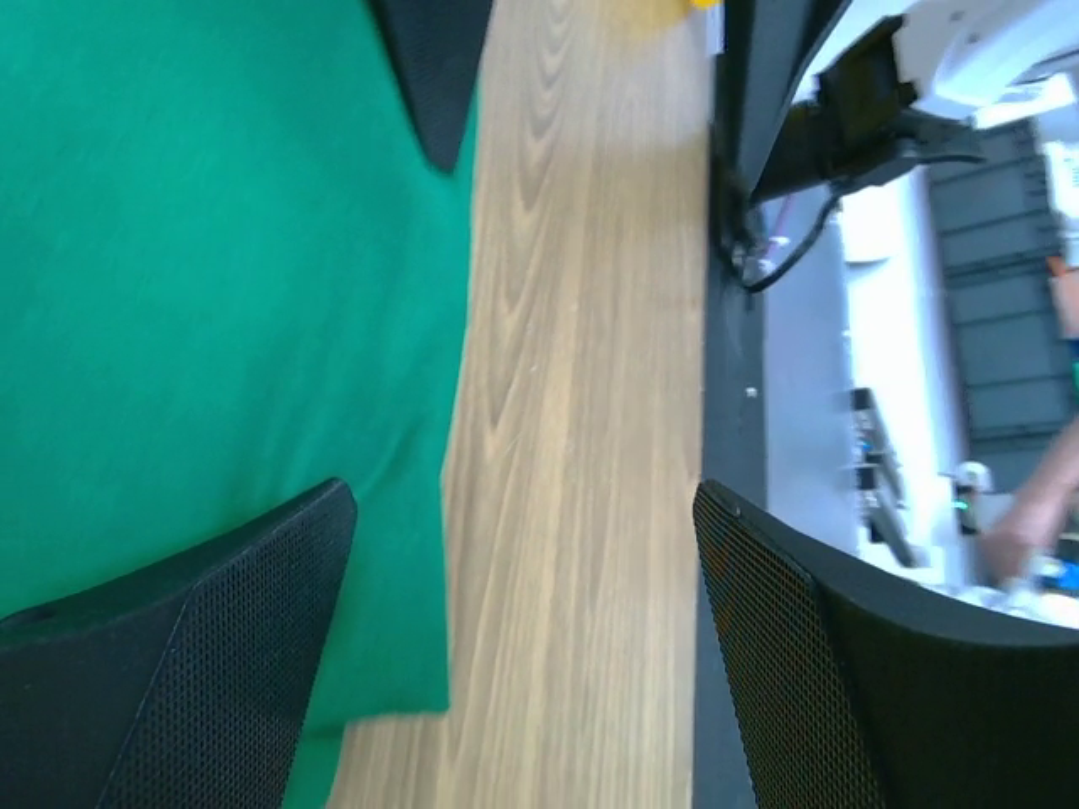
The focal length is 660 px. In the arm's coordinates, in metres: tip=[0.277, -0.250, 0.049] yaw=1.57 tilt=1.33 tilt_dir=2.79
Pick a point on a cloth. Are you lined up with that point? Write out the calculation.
Cloth: at (233, 236)
Spot straight below the gripper: (401, 499)
Offset right in the image ≈ -0.055 m
Offset up in the image ≈ 0.049 m
Image right, in the arm's axes = (cos(yaw), sin(yaw)) = (cos(1.57), sin(1.57)) = (0.001, 1.000)
Image up, in the arm's axes = (-sin(yaw), cos(yaw)) = (-1.000, 0.001)
Move = offset right × image right + offset up × image up = -0.055 × (0.001, 1.000) + 0.049 × (-1.000, 0.001) = (-0.049, -0.055) m
Goal = tip + move = (0.277, -0.250) + (-0.049, -0.055) = (0.228, -0.305) m
Distance to move = √((-0.049)² + (-0.055)²) = 0.074 m
Lined up (within 0.02 m)? 0.074 ≥ 0.02, so no
